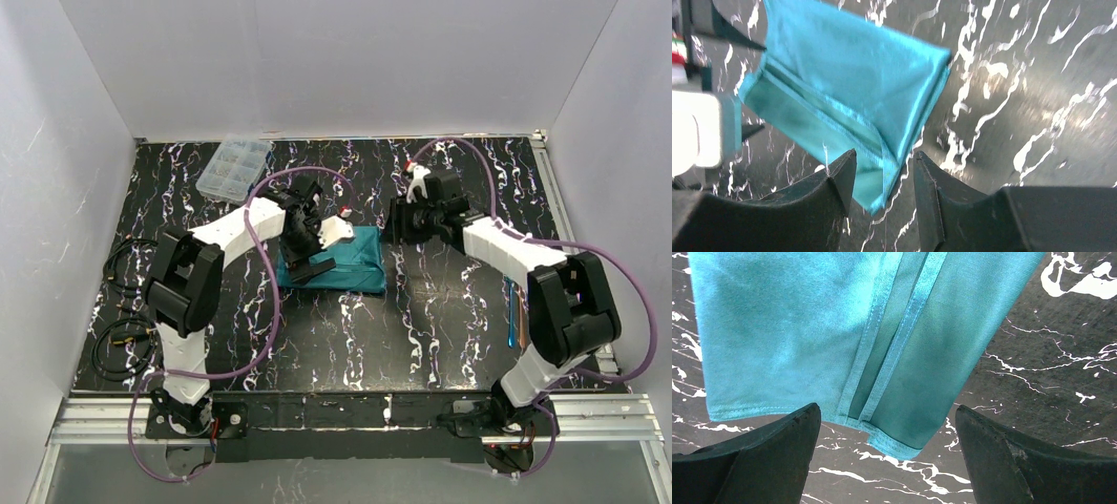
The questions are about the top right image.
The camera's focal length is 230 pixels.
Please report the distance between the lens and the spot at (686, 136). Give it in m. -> Measured from the camera, the spot at (686, 136) is 0.118 m away.
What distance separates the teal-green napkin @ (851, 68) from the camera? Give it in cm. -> The camera sees the teal-green napkin @ (851, 68) at a depth of 25.4 cm.
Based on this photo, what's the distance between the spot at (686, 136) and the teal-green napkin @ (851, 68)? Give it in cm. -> The real-world distance between the spot at (686, 136) and the teal-green napkin @ (851, 68) is approximately 16.5 cm.
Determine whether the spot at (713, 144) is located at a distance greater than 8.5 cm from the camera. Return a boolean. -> true
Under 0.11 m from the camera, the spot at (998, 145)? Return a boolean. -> false
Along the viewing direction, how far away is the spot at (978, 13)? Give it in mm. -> The distance between the lens and the spot at (978, 13) is 198 mm.
